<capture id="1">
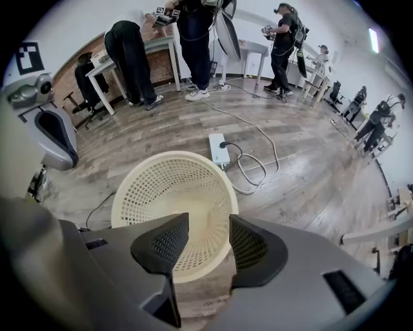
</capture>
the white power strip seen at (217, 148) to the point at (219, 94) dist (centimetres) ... 97.9
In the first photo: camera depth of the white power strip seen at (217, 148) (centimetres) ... 54.3
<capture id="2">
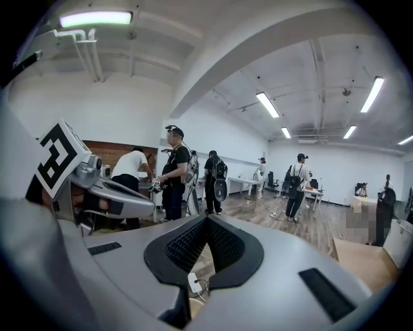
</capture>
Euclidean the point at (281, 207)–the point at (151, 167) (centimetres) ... 414.6
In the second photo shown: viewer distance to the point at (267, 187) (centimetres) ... 515.2
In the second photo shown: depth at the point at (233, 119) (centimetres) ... 327.9
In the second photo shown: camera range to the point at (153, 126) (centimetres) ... 187.0
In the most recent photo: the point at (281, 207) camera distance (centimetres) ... 274.3
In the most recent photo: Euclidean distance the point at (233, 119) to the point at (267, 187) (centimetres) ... 434.8
